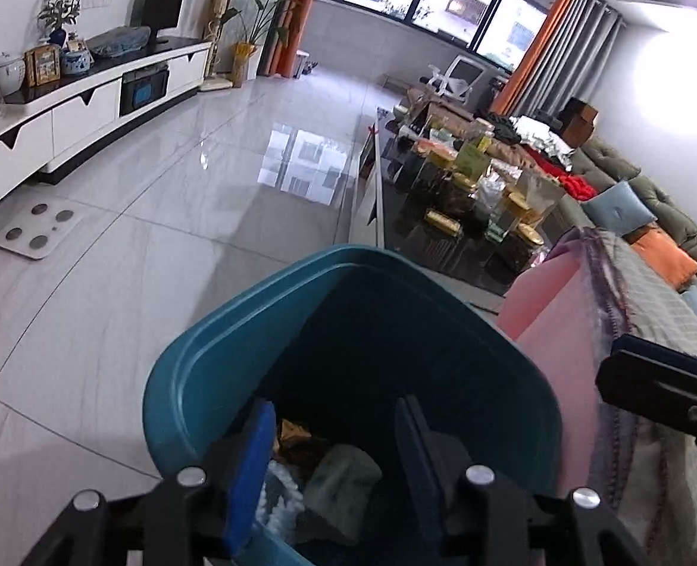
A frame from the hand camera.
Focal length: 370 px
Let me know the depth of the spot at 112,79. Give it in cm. It's 110.2 centimetres away.
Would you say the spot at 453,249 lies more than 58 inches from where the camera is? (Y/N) N
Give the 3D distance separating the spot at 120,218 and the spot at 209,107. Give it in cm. Straight line: 126.0 centimetres.
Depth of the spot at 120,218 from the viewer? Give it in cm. Roughly 102.7 centimetres from the viewpoint.
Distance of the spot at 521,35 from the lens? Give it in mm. It's roughly 3183 millimetres from the lens.
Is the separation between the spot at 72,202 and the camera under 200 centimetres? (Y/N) Y
